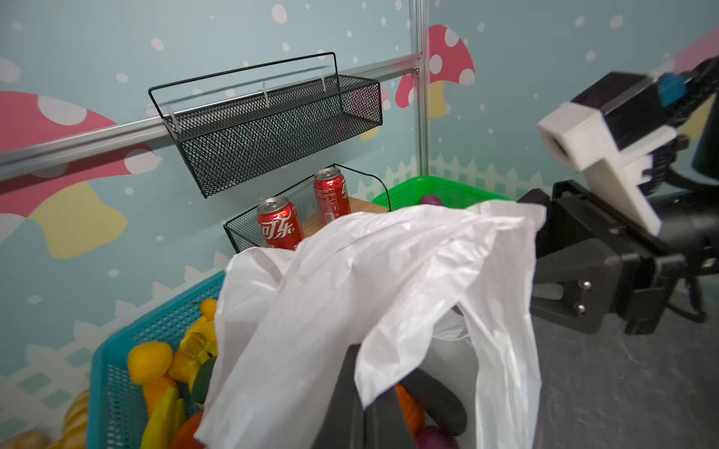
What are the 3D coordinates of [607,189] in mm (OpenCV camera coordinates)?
(158, -16, 163)

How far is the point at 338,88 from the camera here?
595 mm

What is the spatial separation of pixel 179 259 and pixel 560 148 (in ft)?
2.113

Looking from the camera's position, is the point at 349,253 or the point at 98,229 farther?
the point at 98,229

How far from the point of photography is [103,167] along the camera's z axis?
1.379ft

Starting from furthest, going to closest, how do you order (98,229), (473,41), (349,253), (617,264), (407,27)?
1. (407,27)
2. (473,41)
3. (98,229)
4. (617,264)
5. (349,253)

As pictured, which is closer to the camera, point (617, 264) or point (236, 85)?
point (617, 264)

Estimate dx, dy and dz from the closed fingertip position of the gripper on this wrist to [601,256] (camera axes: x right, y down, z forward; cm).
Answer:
(14.2, -2.9, 5.6)

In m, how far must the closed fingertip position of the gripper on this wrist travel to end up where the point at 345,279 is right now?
0.033

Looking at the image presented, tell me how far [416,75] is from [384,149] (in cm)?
23.0

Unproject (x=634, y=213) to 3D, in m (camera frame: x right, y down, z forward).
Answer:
(0.168, -0.002, 0.156)

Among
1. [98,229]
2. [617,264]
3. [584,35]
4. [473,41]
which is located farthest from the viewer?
[473,41]

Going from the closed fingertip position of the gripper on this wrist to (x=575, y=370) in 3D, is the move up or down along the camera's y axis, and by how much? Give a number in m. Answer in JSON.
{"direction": "down", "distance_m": 0.183}

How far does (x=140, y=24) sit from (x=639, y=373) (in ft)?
3.094

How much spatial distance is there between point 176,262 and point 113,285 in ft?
0.330

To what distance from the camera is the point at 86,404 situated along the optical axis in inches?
17.51

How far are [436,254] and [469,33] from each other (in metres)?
0.743

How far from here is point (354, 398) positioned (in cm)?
7.4

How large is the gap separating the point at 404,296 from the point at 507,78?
0.708m

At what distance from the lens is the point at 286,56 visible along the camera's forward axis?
549 mm

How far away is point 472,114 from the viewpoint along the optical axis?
715 millimetres

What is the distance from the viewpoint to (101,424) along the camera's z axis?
35.2 centimetres

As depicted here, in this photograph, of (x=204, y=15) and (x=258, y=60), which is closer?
(x=204, y=15)

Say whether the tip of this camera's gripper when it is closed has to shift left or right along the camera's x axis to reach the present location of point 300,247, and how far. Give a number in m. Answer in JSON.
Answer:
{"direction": "left", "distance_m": 0.033}

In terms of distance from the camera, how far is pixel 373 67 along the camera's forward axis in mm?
658

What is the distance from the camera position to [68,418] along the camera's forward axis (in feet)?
1.415

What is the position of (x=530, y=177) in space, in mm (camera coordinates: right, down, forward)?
(439, -97, 666)
